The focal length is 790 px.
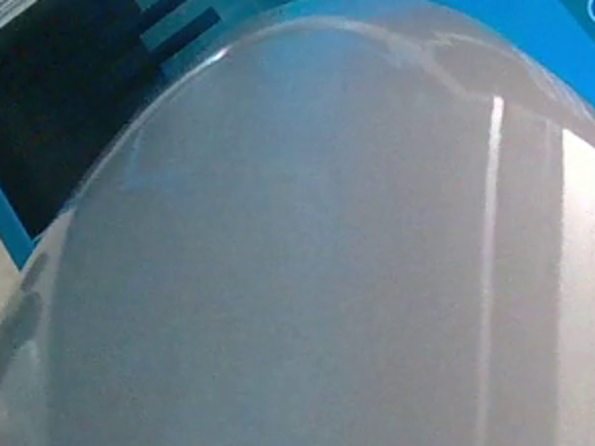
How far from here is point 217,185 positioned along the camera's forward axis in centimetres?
6.7

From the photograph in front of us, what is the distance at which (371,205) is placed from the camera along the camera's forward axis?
0.208 feet

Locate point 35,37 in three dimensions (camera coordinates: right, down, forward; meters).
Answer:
(-0.295, -0.211, 0.901)

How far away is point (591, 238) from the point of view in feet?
0.211

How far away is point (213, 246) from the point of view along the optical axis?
0.205 feet

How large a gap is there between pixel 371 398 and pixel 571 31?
796 millimetres

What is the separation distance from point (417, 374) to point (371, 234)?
0.039 ft

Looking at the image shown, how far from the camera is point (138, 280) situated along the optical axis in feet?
0.206

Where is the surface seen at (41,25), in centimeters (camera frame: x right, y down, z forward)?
(-28.9, -22.4, 90.0)

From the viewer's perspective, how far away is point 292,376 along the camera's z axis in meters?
0.055

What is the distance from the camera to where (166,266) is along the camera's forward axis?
0.063 meters

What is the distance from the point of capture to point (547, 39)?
0.777 meters

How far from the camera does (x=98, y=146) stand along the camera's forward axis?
875 millimetres

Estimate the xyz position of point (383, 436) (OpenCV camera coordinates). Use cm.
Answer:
(0.6, 1.4, 5.3)

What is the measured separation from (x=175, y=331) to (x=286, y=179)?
0.051ft

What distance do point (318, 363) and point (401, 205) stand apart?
15 mm
